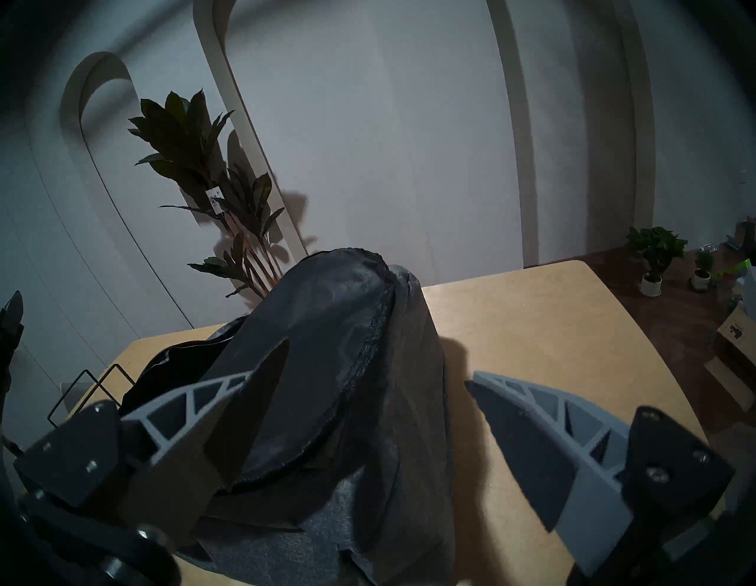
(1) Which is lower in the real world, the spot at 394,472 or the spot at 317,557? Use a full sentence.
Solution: The one that's lower is the spot at 317,557.
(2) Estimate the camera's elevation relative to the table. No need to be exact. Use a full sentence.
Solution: The camera is 0.30 m above the table.
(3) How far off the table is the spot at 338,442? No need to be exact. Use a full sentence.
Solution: Relative to the table, the height of the spot at 338,442 is 0.17 m.
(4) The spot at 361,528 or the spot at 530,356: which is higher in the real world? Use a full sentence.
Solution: Of the spot at 361,528 and the spot at 530,356, the spot at 361,528 is higher.
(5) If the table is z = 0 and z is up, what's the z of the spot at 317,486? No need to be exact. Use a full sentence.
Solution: Relative to the table, the height of the spot at 317,486 is 0.16 m.
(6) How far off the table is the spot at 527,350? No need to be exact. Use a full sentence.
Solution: The spot at 527,350 is 0.00 m above the table.
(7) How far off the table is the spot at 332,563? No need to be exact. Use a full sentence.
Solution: Relative to the table, the height of the spot at 332,563 is 0.13 m.
